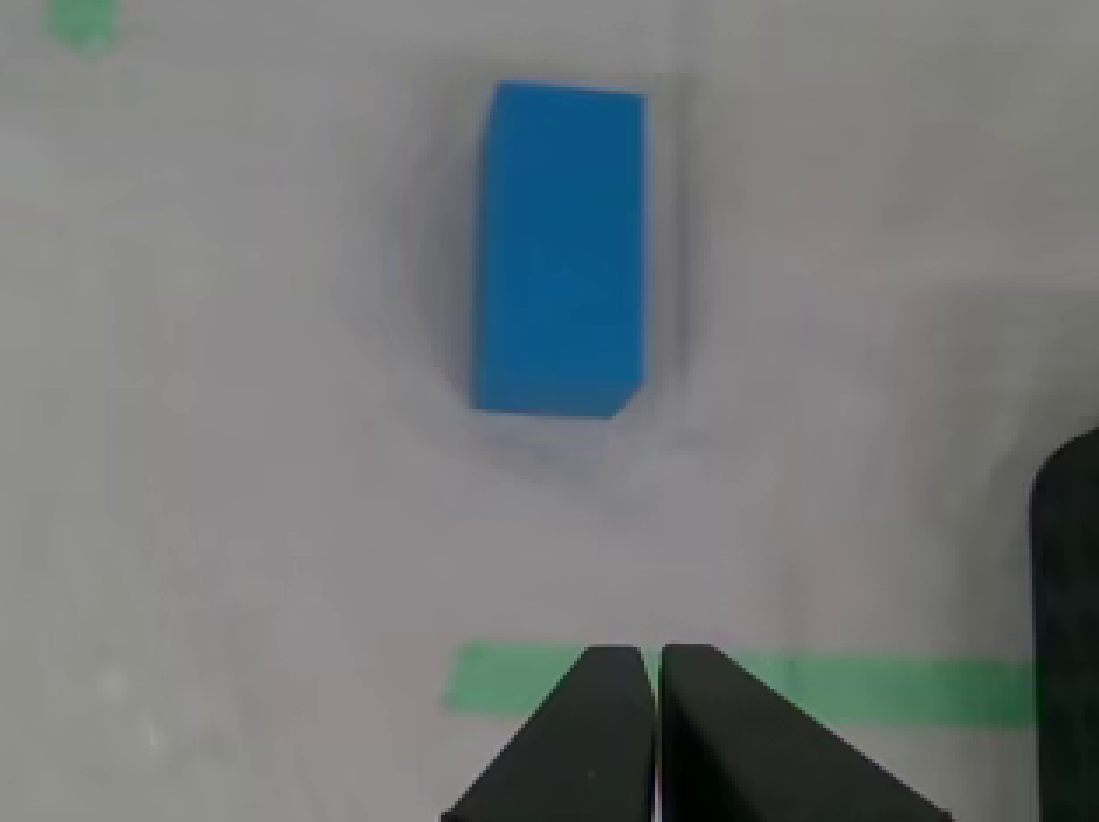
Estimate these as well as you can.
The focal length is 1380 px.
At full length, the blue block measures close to 8.4 cm.
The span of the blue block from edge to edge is 4.3 cm.
